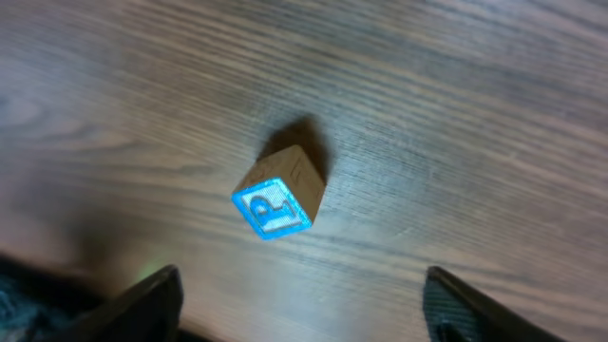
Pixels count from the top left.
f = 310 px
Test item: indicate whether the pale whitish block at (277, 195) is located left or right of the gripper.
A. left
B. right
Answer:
A
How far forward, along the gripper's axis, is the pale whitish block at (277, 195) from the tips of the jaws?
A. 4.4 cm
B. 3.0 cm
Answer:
A
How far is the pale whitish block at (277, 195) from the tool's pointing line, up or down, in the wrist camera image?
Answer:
Up: 0.6 cm.
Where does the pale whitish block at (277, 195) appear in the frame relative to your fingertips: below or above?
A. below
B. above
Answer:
B
